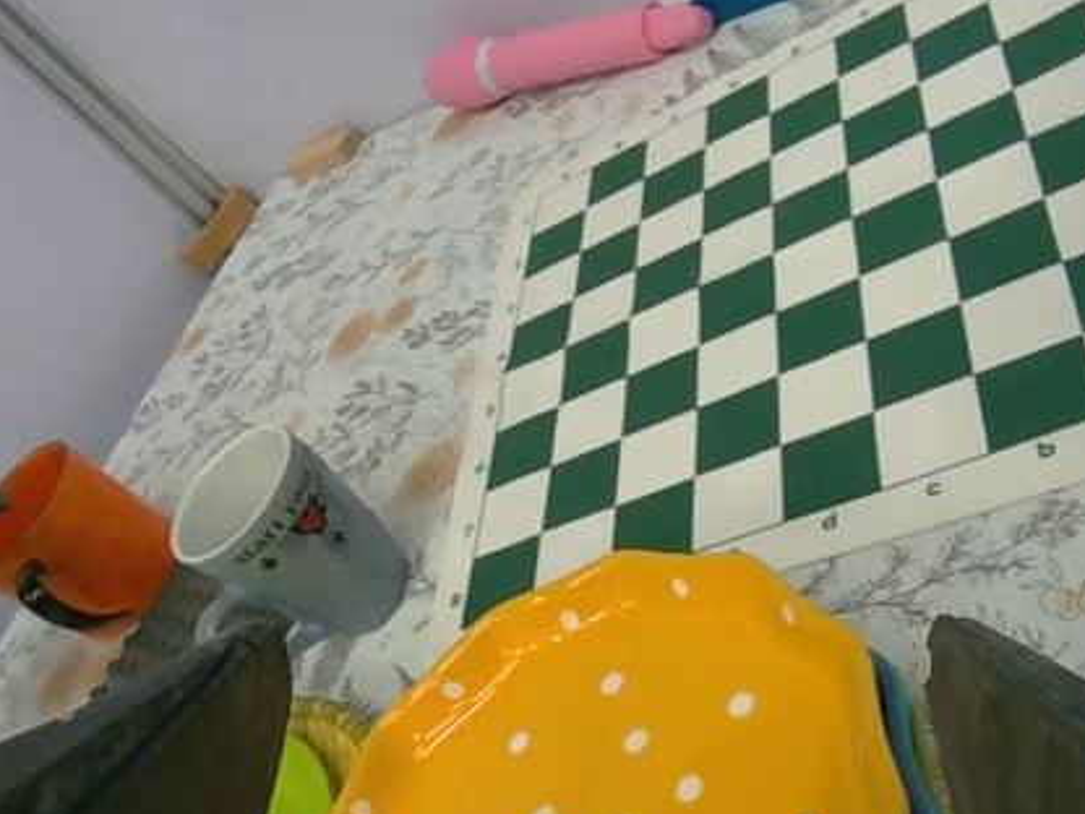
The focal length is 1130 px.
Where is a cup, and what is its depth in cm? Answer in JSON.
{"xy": [74, 549], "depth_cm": 60.5}
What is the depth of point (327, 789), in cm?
42.0
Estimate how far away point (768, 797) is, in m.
0.29
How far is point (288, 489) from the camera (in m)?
0.45
